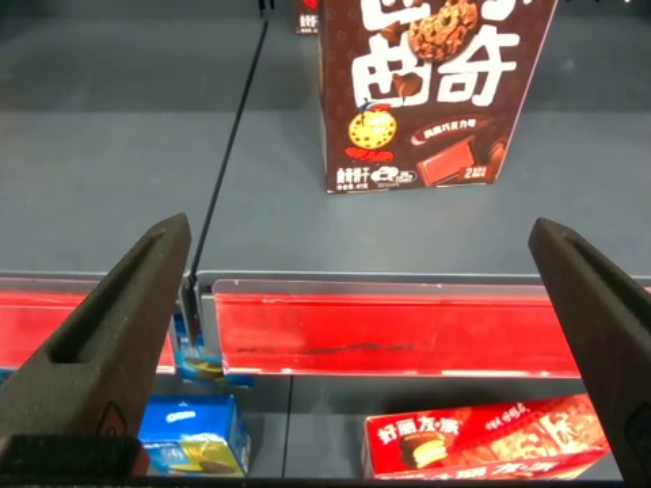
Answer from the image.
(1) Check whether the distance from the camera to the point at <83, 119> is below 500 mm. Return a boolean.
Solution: True
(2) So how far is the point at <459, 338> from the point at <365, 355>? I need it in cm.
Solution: They're about 4.4 cm apart.
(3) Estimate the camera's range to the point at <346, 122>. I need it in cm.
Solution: Somewhere near 20.3 cm.
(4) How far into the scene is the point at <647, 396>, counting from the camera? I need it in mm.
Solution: The depth is 75 mm.
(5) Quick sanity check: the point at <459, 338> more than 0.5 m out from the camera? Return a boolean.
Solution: False
